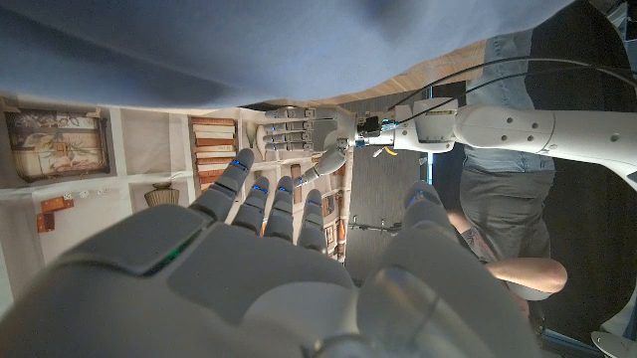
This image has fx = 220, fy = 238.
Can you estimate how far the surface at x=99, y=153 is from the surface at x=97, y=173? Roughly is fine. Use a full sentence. The segment joining the surface at x=97, y=173 and the surface at x=99, y=153 has a length of 4 cm.
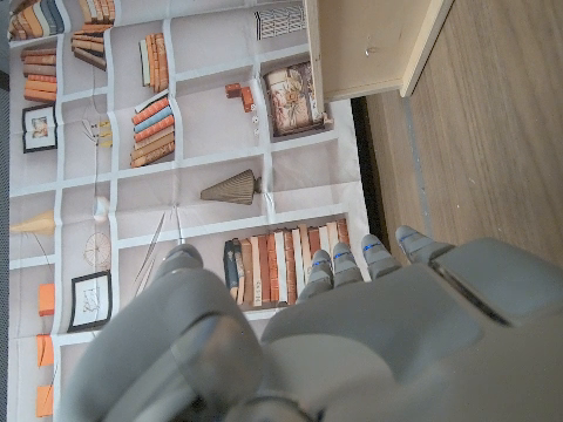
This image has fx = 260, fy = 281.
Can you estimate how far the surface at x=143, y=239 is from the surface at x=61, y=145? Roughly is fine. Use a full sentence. The segment joining the surface at x=61, y=145 and the surface at x=143, y=239 has a length of 31 cm.
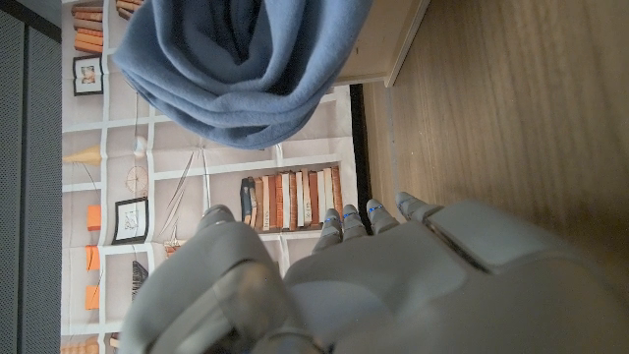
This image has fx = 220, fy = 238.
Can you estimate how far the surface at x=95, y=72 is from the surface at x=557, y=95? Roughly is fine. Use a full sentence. The segment joining the surface at x=557, y=95 and the surface at x=95, y=72 has a length of 95 cm.
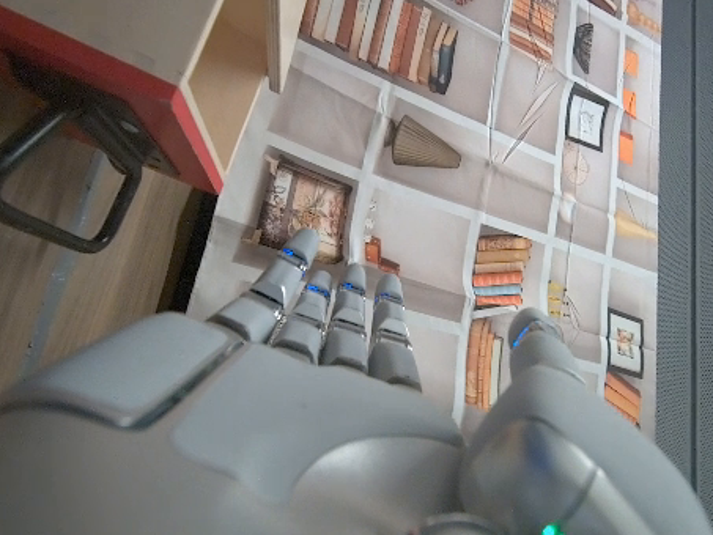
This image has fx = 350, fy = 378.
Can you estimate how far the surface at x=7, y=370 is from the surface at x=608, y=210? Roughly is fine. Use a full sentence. The segment joining the surface at x=608, y=210 and the surface at x=7, y=370 has a length of 84 cm.
